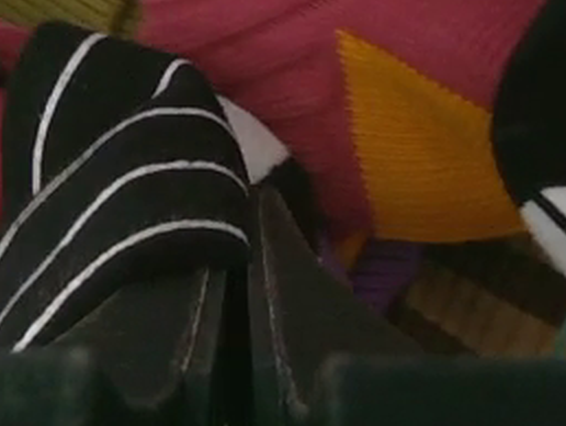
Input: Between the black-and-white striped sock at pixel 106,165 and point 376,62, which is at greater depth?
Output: point 376,62
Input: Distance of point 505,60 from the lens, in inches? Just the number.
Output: 5.4
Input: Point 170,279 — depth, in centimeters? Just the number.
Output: 10.2
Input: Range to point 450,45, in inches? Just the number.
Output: 5.5
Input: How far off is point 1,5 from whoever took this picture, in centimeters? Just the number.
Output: 19.5
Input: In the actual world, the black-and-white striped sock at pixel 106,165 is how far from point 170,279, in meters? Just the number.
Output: 0.024
